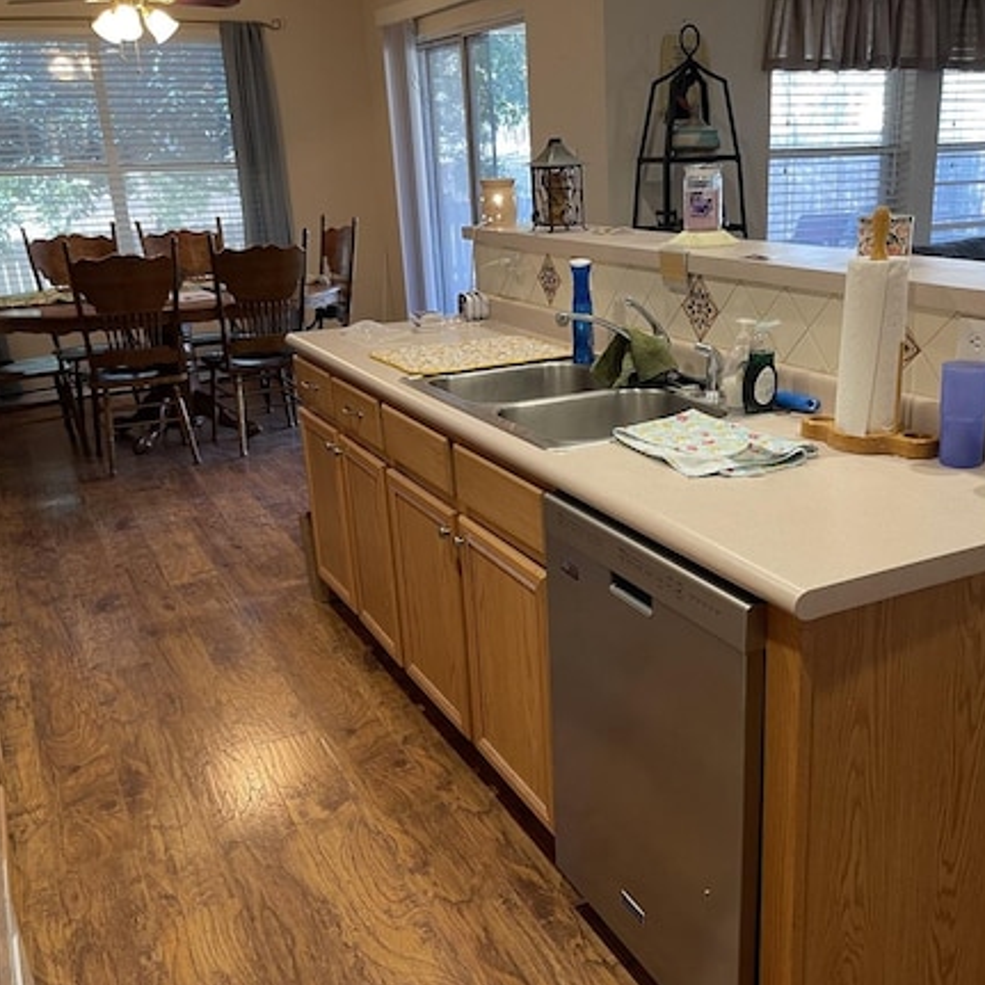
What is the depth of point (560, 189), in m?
3.170
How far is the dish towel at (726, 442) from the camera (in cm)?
188.7
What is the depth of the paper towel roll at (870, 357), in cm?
182.5
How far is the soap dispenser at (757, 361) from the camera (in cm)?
215.8
